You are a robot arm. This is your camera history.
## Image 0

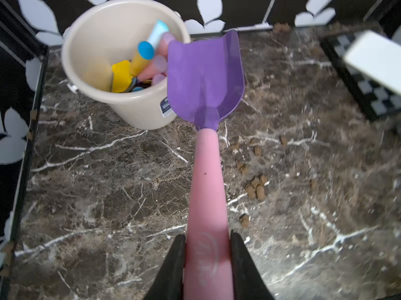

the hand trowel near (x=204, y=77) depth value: 14.6 centimeters
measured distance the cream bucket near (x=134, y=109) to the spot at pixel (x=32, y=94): 42.1 centimeters
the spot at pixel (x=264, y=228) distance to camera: 37.7 centimeters
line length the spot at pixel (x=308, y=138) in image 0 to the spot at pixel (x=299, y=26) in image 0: 41.7 centimeters
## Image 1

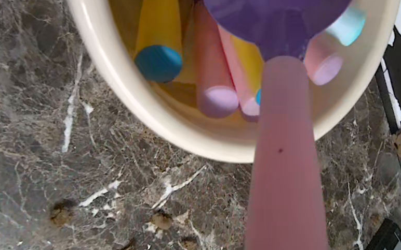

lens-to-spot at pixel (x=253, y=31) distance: 13.8 centimeters
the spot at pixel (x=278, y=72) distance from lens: 11.9 centimeters
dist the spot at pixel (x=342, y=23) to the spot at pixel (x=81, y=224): 30.3 centimeters
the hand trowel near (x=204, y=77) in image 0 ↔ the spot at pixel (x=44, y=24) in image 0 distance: 61.5 centimeters
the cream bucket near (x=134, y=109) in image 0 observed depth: 30.9 centimeters
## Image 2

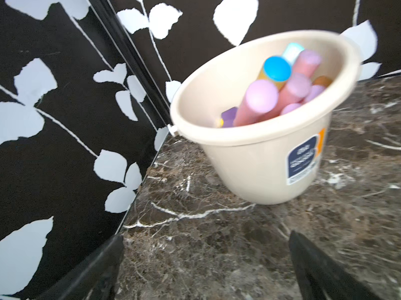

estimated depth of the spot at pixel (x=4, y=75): 26.9 centimeters
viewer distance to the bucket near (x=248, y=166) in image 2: 18.8 centimeters
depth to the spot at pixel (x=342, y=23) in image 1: 21.7 centimeters
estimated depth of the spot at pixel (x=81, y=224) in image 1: 38.3 centimeters
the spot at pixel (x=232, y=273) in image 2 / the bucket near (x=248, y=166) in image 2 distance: 15.1 centimeters
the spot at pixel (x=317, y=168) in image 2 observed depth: 23.1 centimeters
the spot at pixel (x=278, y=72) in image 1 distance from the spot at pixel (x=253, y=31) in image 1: 2.8 centimeters
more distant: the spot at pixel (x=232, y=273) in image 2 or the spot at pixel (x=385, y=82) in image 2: The spot at pixel (x=385, y=82) in image 2
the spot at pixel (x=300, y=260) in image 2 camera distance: 8.7 centimeters
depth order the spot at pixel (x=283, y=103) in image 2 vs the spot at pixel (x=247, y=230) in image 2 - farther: The spot at pixel (x=247, y=230) in image 2
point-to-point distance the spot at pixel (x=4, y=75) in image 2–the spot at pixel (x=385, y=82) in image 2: 70.4 centimeters
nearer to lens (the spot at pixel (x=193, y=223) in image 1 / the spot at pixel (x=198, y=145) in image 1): The spot at pixel (x=198, y=145) in image 1
